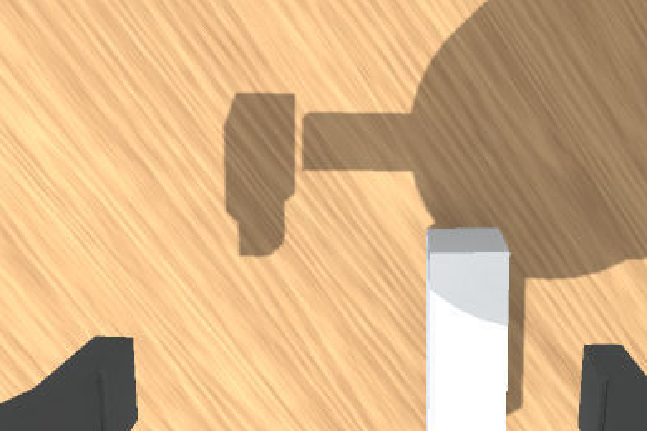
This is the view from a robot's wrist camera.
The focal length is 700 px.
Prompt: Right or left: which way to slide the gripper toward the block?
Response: right

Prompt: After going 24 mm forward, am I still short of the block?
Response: yes

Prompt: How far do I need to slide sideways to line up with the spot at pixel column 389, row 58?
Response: right: 5 mm

